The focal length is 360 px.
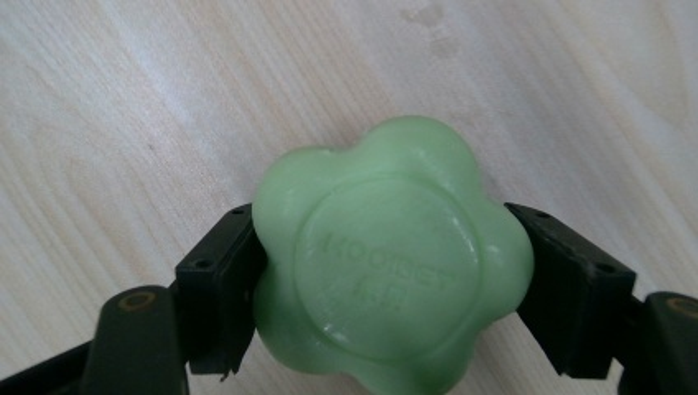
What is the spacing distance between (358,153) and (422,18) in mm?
60

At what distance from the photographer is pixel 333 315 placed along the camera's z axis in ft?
0.23

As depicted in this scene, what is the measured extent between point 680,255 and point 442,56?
0.337 feet

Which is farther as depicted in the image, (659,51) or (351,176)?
(659,51)

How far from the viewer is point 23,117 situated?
0.11 m

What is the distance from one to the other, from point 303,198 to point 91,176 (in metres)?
0.08

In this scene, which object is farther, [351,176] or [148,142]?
[148,142]

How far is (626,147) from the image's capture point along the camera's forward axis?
0.370 feet

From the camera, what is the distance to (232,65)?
4.22 inches

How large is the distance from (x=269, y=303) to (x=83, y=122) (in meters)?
0.08

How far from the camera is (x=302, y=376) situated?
0.12 meters

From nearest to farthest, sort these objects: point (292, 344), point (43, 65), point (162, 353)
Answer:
point (162, 353) < point (292, 344) < point (43, 65)

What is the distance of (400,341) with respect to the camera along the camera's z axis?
68 millimetres

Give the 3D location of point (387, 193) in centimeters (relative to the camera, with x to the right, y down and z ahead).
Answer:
(0.7, -0.1, 6.7)

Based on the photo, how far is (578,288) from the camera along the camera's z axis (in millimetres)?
67

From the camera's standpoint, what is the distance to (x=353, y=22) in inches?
4.20

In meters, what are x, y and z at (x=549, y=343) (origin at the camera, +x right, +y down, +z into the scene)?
(0.043, 0.031, 0.076)

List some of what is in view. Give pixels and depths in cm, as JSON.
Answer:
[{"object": "wooden table", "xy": [165, 106], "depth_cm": 10.8}, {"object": "pale green flower-shaped soap", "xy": [392, 264], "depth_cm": 6.7}]
